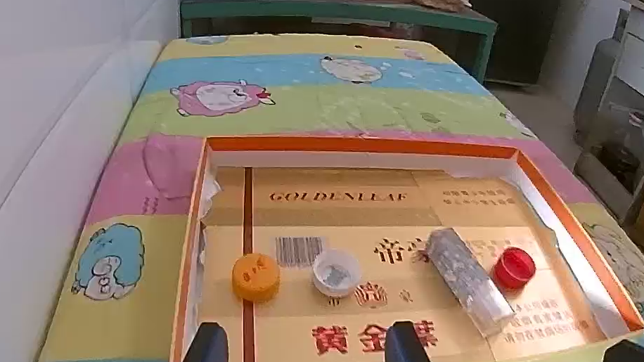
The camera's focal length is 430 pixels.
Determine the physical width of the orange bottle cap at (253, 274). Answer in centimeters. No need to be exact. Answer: 3 cm.
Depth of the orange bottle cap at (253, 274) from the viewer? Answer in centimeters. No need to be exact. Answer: 26 cm.
